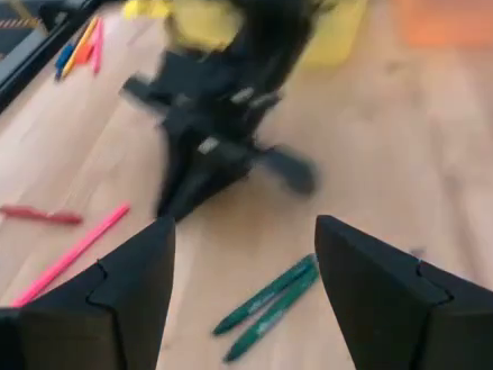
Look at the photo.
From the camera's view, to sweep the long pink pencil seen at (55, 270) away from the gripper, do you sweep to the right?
no
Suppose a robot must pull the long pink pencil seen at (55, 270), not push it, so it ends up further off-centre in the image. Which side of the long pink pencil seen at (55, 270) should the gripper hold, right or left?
left
